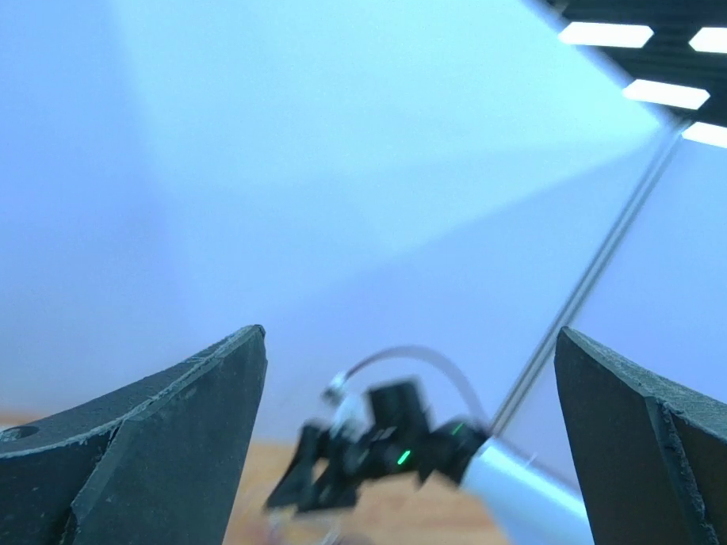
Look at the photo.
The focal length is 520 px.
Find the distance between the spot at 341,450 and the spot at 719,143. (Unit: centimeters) I get 92.2 centimeters.
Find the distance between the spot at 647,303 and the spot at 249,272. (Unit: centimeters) I get 78.5 centimeters.
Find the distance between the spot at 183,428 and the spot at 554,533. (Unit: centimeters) I get 55.3 centimeters.
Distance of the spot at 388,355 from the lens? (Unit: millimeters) 1040 millimeters.
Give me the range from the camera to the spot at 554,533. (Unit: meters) About 0.530 meters.
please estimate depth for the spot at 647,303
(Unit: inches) Its depth is about 39.6 inches.
